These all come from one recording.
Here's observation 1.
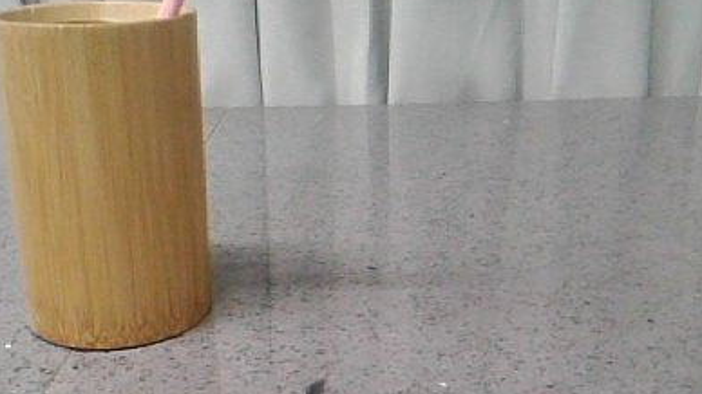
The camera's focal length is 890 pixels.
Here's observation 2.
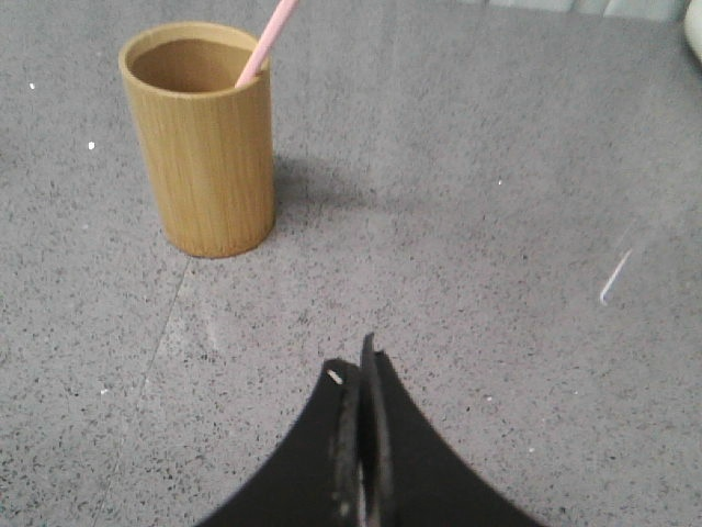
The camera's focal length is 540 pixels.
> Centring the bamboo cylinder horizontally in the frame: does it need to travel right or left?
Right
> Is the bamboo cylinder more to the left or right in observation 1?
Left
